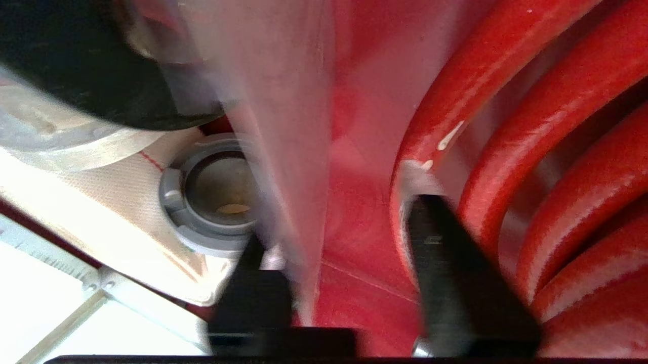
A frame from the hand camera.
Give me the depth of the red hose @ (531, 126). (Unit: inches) About 4.6 inches.
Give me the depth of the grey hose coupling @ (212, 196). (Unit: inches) About 10.2 inches.
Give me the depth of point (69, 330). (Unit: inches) About 16.3 inches.
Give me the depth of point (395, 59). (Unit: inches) About 6.6 inches.
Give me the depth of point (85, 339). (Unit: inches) About 15.9 inches.
